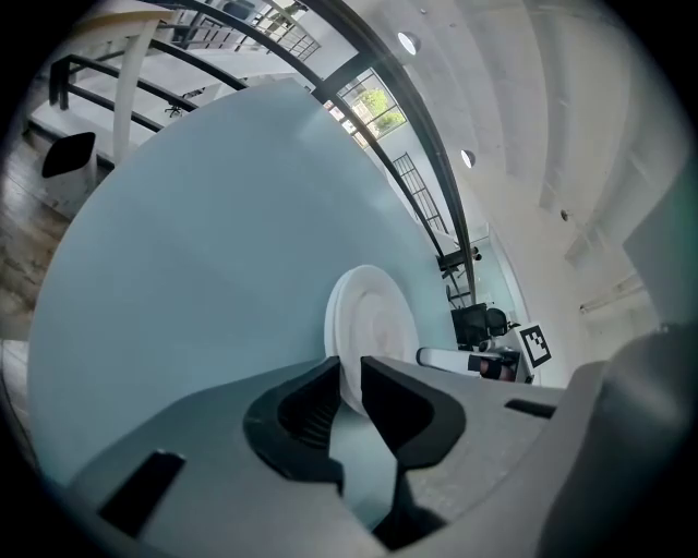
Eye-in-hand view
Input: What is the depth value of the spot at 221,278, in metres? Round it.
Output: Somewhere near 0.08 metres.
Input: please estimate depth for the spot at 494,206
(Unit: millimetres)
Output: Around 3506 millimetres.
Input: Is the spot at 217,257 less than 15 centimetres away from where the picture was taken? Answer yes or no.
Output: Yes
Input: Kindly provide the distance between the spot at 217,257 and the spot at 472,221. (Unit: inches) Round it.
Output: roughly 227 inches
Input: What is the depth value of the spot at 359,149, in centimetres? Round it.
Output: The spot at 359,149 sits about 42 centimetres away.
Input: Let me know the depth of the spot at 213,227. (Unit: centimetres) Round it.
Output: 8 centimetres, roughly.
